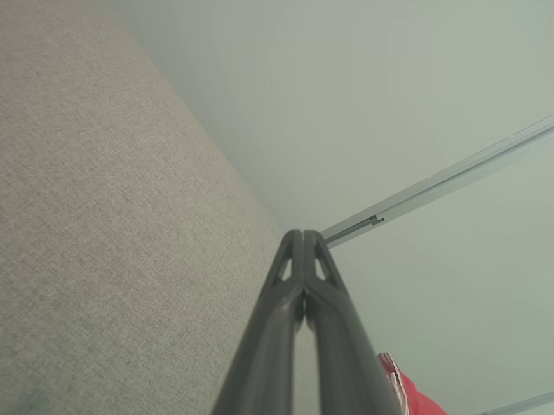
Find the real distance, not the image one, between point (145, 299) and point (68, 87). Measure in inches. My estimate is 6.4 inches.
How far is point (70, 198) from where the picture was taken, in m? The depth is 0.199 metres.
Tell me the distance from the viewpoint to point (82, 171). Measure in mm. 215 millimetres.
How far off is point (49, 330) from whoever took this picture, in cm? Maybe 16.1 centimetres.
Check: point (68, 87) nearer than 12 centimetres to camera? no
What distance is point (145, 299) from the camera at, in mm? Point (145, 299) sits about 210 millimetres away.
